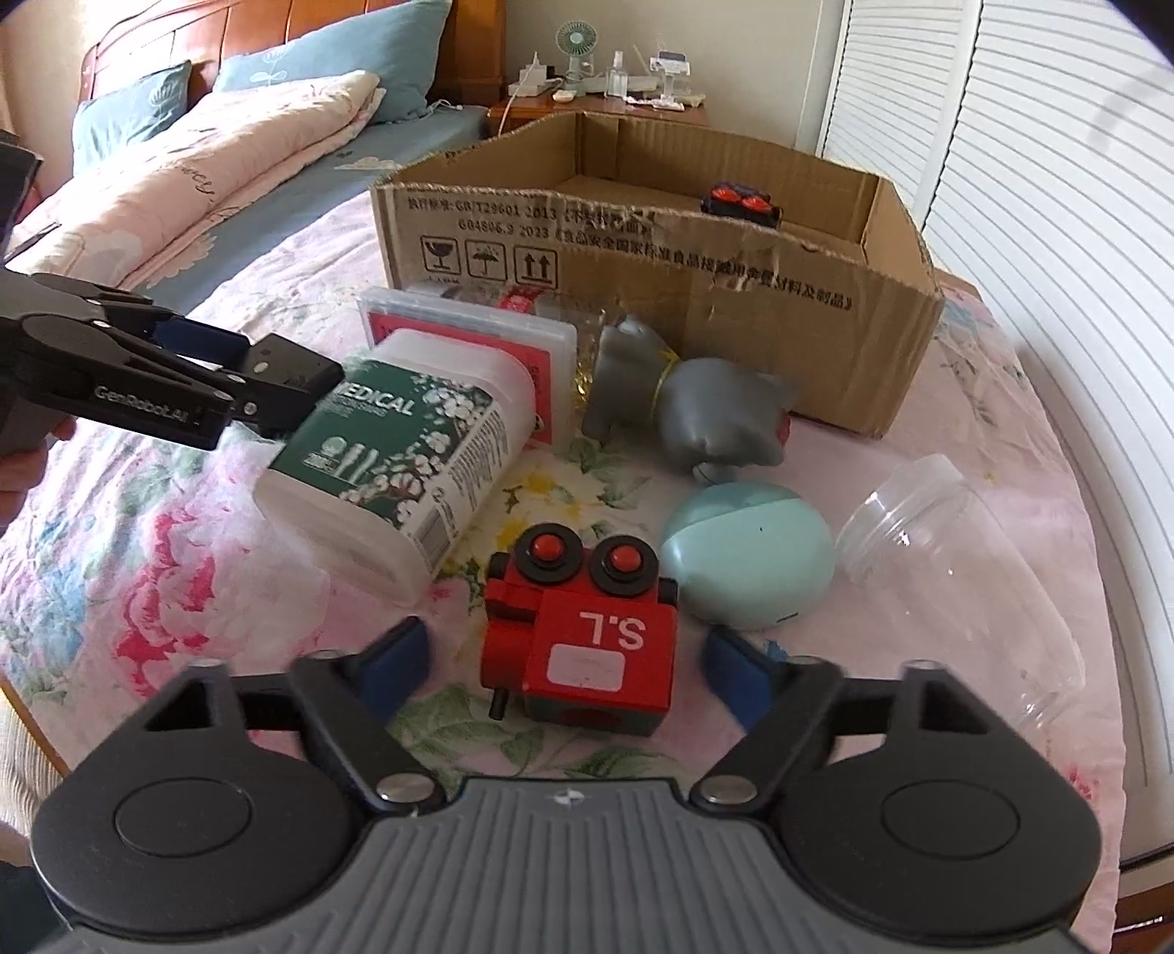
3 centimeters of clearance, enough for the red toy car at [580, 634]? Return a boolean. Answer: false
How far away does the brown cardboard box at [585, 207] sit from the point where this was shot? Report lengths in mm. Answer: About 189 millimeters from the camera.
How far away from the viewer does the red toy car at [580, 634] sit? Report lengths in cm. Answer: Close to 13.3 centimeters.
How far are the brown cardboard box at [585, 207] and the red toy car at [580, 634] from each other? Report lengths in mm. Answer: Looks like 157 millimeters.
